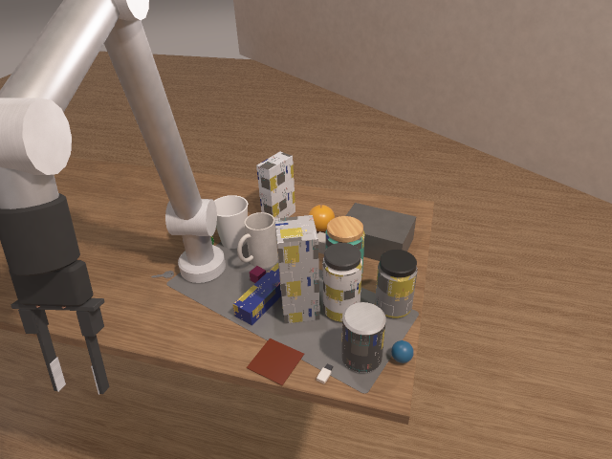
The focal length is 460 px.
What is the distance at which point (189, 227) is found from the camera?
94.8 centimetres

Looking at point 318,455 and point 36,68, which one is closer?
point 36,68

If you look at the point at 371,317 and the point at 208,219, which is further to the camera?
the point at 208,219

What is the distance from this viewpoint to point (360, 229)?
93.9 cm

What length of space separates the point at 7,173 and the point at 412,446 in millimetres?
1596

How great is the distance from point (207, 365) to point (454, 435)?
3.940 ft

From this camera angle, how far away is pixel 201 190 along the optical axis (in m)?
1.35

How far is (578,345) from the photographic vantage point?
1.98 meters

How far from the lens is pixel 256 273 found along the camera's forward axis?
1012 mm

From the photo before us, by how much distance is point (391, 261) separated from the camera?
0.88m

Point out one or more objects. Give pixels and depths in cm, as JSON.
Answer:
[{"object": "ball", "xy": [402, 351], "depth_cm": 81.9}, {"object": "can", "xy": [362, 337], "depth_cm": 76.6}, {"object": "jar", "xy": [396, 283], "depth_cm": 86.7}, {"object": "cup", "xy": [231, 224], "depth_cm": 106.9}]

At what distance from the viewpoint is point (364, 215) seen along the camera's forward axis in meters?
1.10

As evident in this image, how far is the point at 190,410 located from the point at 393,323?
118.6 cm

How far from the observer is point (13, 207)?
0.48 m

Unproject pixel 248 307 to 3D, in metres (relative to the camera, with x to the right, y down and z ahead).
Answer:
(-0.114, 0.154, 0.914)

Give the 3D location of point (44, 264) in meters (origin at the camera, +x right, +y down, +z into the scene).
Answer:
(-0.283, 0.038, 0.500)

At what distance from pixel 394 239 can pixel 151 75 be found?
596 millimetres
